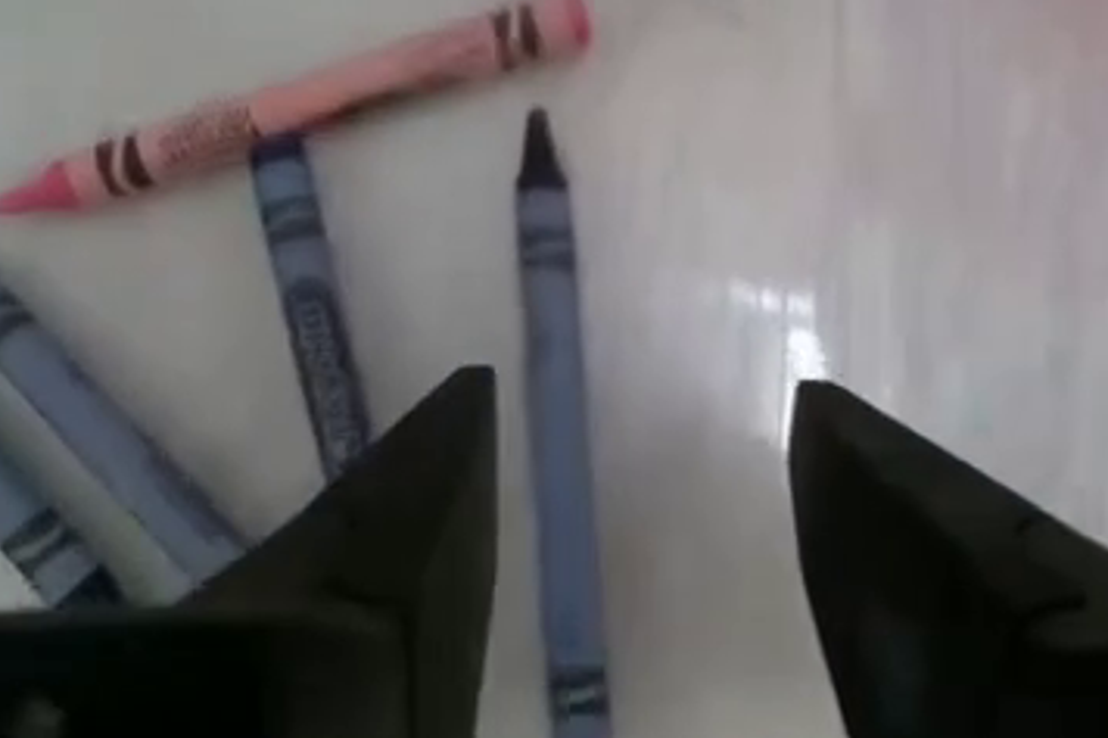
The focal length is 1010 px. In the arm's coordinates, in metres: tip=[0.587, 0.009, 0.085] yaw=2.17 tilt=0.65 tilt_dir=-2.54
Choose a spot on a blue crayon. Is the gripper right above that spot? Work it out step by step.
Blue crayon: at (555, 356)
Where the gripper would land: (624, 455)
Gap right in the image ≈ -0.010 m
Gap up in the image ≈ 0.014 m
Image right, in the arm's axes = (cos(yaw), sin(yaw)) = (cos(2.17), sin(2.17)) = (-0.564, 0.826)
Image up, in the arm's axes = (-sin(yaw), cos(yaw)) = (-0.826, -0.564)
Move = gap right × image right + gap up × image up = -0.010 × (-0.564, 0.826) + 0.014 × (-0.826, -0.564) = (-0.006, -0.016) m
Target = tip + move = (0.587, 0.009) + (-0.006, -0.016) = (0.581, -0.007) m
Length of the move = √((-0.006)² + (-0.016)²) = 0.017 m
Lined up (within 0.02 m)? 0.017 < 0.02, so yes
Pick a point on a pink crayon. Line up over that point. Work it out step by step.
Pink crayon: at (527, 32)
Where the gripper would land: (624, 455)
Gap right in the image ≈ -0.014 m
Gap up in the image ≈ 0.061 m
Image right, in the arm's axes = (cos(yaw), sin(yaw)) = (cos(2.17), sin(2.17)) = (-0.564, 0.826)
Image up, in the arm's axes = (-sin(yaw), cos(yaw)) = (-0.826, -0.564)
Move = gap right × image right + gap up × image up = -0.014 × (-0.564, 0.826) + 0.061 × (-0.826, -0.564) = (-0.042, -0.046) m
Target = tip + move = (0.587, 0.009) + (-0.042, -0.046) = (0.545, -0.037) m
Length of the move = √((-0.042)² + (-0.046)²) = 0.062 m
Lined up already (within 0.02 m)? 0.062 ≥ 0.02, so no
